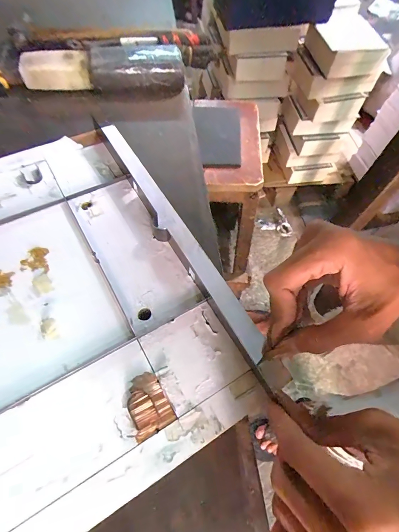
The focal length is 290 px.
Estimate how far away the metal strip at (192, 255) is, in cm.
27.9
